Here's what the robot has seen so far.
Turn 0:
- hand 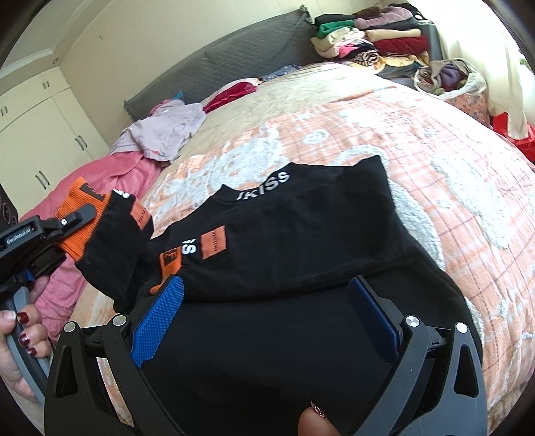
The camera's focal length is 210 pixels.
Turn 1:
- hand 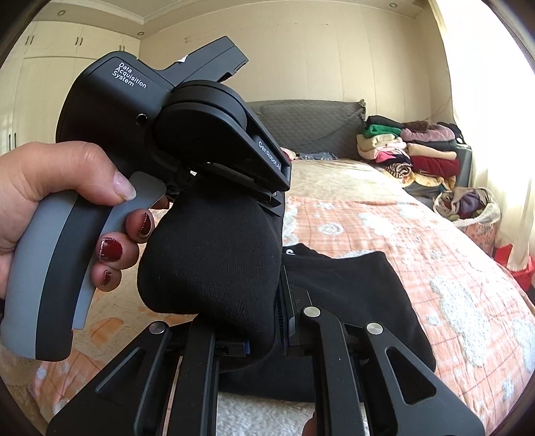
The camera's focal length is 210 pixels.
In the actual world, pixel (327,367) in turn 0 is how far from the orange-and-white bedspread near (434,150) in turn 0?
The vector from pixel (327,367) in turn 0 to the orange-and-white bedspread near (434,150) in turn 0 has a length of 34.3 centimeters.
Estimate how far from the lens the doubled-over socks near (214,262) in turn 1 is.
The doubled-over socks near (214,262) in turn 1 sits 7.6 centimeters from the camera.
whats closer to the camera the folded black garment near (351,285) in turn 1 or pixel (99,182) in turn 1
Between the folded black garment near (351,285) in turn 1 and pixel (99,182) in turn 1, the one more in the foreground is pixel (99,182) in turn 1.
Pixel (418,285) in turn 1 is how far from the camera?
From the lens, pixel (418,285) in turn 1 is about 24.2 centimeters away.
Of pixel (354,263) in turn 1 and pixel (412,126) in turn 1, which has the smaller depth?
Looking at pixel (354,263) in turn 1 and pixel (412,126) in turn 1, what sits nearer the lens is pixel (354,263) in turn 1.
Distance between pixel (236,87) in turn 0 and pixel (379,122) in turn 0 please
Straight-line distance, pixel (236,87) in turn 0 to pixel (379,122) in turn 0: 130.9 centimeters.
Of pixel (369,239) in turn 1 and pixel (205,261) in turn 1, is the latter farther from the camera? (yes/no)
no
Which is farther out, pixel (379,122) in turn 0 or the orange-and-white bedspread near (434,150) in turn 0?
Out of pixel (379,122) in turn 0 and the orange-and-white bedspread near (434,150) in turn 0, the one further from the camera is pixel (379,122) in turn 0.
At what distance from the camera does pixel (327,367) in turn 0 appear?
The z-distance from the camera to pixel (327,367) in turn 0 is 12.2 centimeters.
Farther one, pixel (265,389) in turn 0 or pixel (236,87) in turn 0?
Of the pair pixel (265,389) in turn 0 and pixel (236,87) in turn 0, the one farther out is pixel (236,87) in turn 0.
